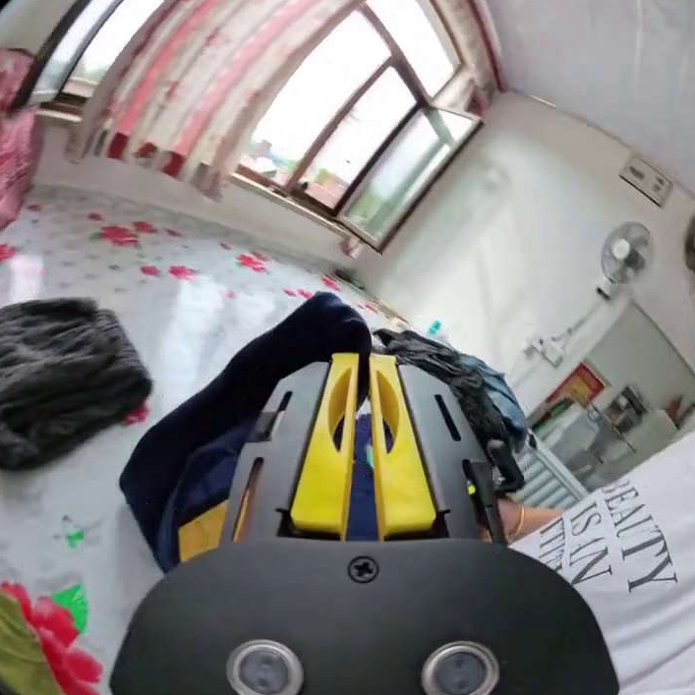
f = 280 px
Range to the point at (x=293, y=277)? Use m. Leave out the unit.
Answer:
1.888
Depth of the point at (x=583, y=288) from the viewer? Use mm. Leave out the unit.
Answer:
1688
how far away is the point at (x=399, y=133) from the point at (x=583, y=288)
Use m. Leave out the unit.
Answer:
2.118
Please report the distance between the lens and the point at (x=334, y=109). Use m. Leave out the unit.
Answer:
1.689
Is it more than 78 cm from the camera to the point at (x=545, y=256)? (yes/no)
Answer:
yes
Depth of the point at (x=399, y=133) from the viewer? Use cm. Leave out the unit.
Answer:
208.5
